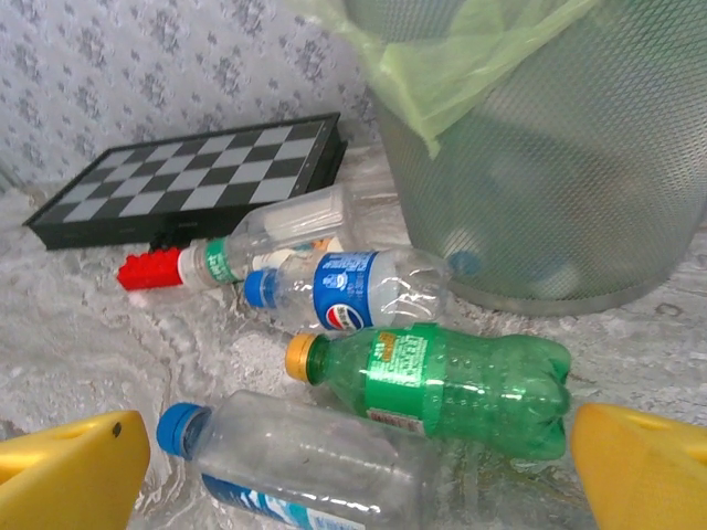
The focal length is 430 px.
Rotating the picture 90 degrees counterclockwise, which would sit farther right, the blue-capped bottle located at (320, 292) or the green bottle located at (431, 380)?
The green bottle.

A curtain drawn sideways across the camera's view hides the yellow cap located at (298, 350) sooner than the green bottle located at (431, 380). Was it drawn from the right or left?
Left.

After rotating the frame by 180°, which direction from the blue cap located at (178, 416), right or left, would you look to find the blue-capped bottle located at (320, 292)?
Left.

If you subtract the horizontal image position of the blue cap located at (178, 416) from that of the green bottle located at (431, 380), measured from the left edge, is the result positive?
Yes.

